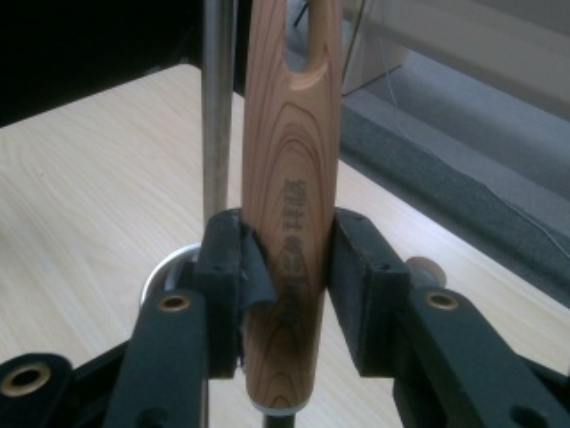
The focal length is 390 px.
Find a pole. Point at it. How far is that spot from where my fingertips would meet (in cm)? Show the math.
Where the fingertips would meet: at (281, 236), depth ≈ 11.2 cm
Pole: at (218, 107), depth ≈ 25.0 cm
Forward = object depth - fingertip depth = 25.0 - 11.2 = 13.8 cm
Right of the fingertips ≈ -3.0 cm
Down from the fingertips ≈ -7.5 cm
Straight-line distance = √(forward² + right² + down²) = √(13.8² + (-3.0)² + (-7.5)²) = 16.0 cm
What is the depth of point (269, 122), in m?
0.085
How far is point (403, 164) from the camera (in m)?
1.683
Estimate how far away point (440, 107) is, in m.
2.007
